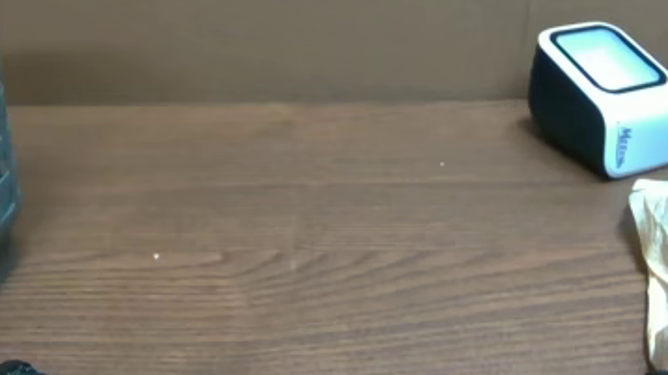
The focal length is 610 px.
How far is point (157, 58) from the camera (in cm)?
62.9
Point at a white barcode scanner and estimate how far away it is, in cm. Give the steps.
Location: (611, 105)
Edges: (564, 148), (646, 54)
Apparent span = √((646 − 564)² + (148 − 54)²) = 125 px
Real span ≈ 10.2 cm
Distance from the camera = focal length × real span ÷ apparent span = 610 × 10.2 ÷ 125 = 49.8 cm
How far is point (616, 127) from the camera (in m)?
0.456
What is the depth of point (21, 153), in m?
0.533
